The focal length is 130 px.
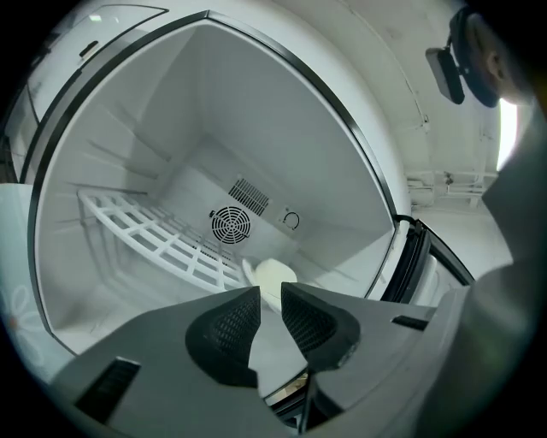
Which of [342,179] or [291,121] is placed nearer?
[291,121]

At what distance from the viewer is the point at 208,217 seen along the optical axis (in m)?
0.241

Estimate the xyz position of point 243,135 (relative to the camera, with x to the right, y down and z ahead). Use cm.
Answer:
(-4.8, -12.9, 17.6)

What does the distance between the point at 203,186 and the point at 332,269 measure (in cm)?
29.1

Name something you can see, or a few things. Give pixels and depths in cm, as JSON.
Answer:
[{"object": "white rack", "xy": [154, 236], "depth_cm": 10.7}, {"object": "round fan", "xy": [228, 225], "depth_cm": 25.7}]

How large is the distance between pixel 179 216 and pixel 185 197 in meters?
0.040

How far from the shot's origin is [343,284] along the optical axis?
18.4 centimetres

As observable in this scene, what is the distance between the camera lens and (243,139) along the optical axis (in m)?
0.186

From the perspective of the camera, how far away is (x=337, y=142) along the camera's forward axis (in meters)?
0.110

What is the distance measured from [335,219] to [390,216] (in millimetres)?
105

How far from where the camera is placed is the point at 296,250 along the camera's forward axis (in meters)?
0.317

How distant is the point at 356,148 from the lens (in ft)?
0.344

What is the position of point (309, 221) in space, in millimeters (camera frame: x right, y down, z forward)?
(92, 6, 326)

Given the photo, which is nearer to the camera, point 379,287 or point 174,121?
point 174,121

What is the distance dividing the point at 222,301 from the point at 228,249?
0.654 ft

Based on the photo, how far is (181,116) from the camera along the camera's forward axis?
0.129 meters

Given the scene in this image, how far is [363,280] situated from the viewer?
0.164 meters

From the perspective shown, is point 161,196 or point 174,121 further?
point 161,196
